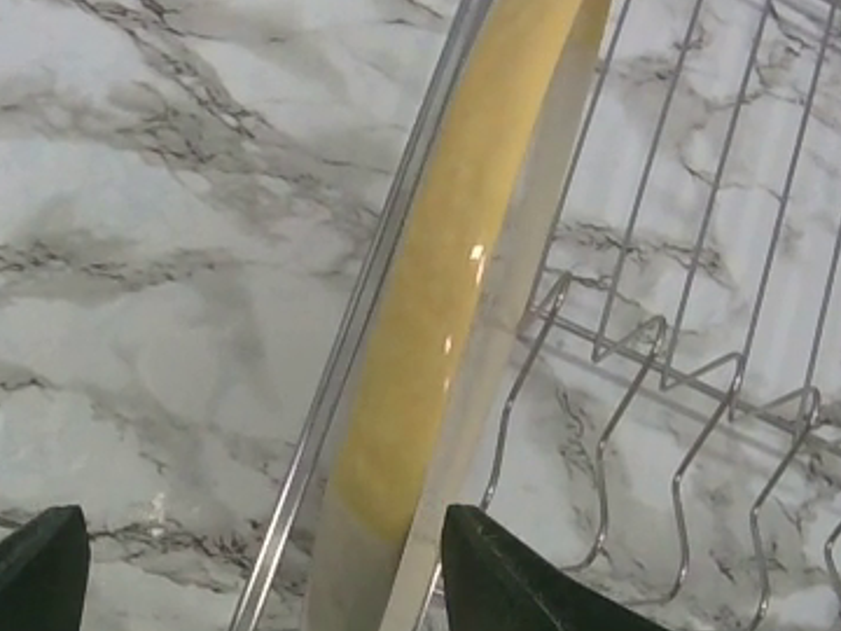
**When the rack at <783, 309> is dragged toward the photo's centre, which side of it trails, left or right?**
right

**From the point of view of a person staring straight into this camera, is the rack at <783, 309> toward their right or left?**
left

